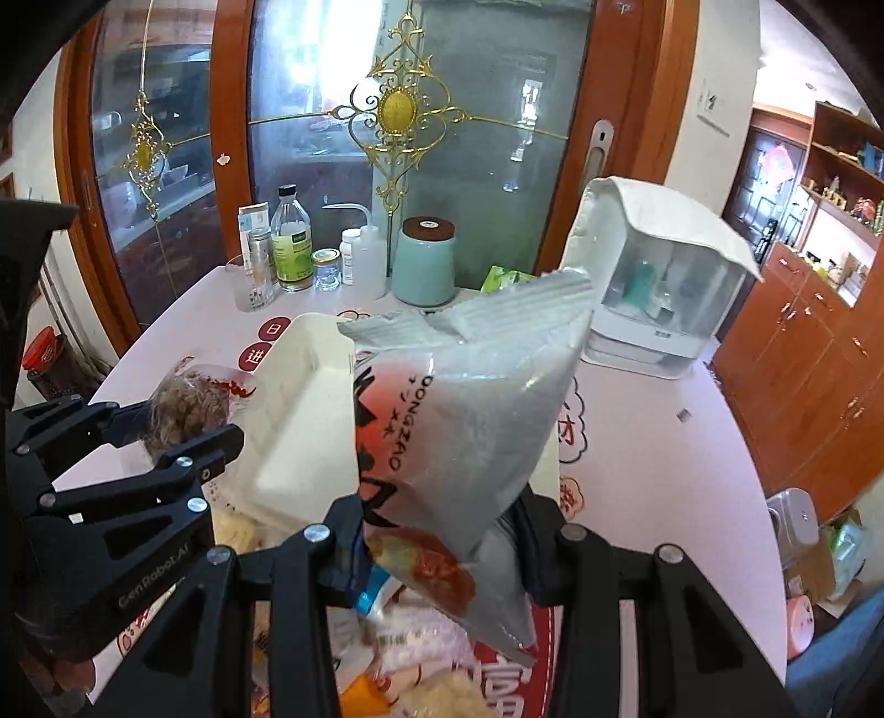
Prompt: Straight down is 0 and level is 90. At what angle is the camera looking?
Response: Around 48°

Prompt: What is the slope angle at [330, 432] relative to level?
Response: Around 0°

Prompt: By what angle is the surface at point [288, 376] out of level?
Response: Around 84°

